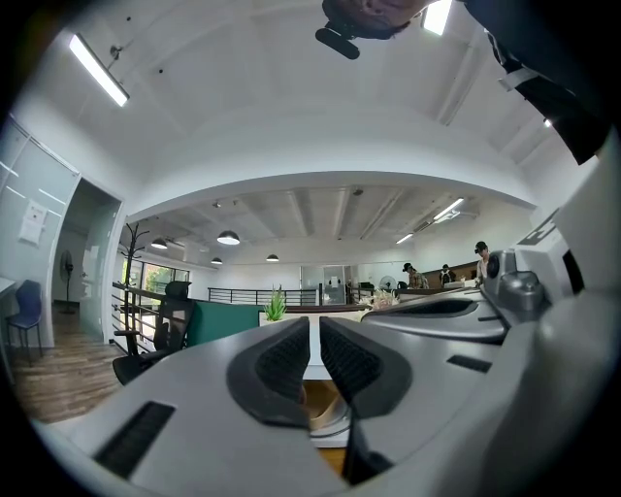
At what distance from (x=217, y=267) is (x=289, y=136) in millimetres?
6575

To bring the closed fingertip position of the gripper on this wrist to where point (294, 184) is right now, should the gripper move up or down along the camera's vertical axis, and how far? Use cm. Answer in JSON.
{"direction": "up", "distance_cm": 67.5}

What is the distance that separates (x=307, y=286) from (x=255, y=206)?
11.717 feet

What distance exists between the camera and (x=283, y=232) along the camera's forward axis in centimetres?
557.0

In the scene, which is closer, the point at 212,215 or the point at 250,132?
the point at 250,132

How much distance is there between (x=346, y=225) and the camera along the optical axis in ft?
17.064

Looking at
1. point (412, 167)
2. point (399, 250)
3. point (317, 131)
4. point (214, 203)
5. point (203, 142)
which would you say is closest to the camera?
point (412, 167)

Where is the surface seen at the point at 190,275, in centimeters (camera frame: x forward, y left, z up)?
(589.6, 586.1, -135.7)

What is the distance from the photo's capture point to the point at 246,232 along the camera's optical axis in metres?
5.374

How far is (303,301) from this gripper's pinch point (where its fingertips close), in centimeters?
610.2

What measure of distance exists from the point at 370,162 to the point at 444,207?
414.7 cm

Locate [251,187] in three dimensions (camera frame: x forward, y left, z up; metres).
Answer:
(1.384, 0.608, 0.613)

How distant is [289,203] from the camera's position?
4.040m

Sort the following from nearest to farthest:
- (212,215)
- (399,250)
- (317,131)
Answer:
(317,131), (212,215), (399,250)

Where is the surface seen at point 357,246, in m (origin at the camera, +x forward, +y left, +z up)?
(5.784, -1.887, 0.054)

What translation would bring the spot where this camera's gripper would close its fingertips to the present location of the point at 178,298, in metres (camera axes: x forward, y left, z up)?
(0.834, 1.127, -0.378)

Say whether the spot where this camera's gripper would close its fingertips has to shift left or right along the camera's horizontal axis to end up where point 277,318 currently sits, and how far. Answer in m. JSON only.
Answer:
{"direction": "left", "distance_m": 0.089}

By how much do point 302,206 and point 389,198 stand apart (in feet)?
8.166

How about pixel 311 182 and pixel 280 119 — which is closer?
pixel 311 182

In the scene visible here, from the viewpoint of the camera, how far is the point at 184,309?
904mm

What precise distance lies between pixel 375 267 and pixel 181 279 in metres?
8.751

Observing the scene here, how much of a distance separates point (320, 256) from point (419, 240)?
4.248 meters

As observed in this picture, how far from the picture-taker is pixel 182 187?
1.403 m

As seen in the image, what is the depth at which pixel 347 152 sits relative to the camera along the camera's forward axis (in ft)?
4.195

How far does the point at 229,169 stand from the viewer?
4.481ft

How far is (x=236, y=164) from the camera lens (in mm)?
1377

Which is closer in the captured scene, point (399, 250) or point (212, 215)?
point (212, 215)
